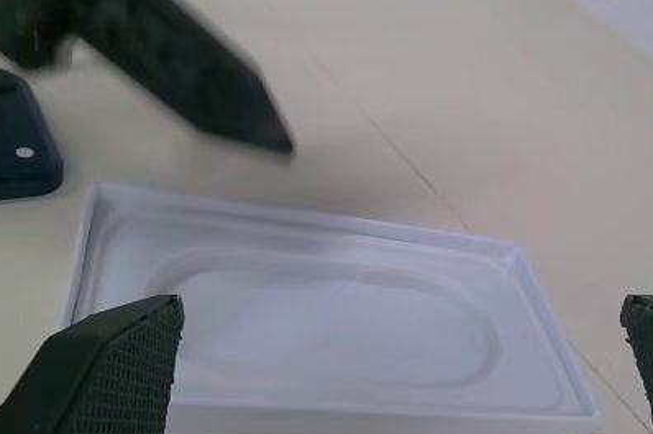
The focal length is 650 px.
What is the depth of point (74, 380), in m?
0.067
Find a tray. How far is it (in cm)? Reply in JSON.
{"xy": [401, 323], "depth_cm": 24.2}
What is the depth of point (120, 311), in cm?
8.8
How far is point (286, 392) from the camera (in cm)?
20.5
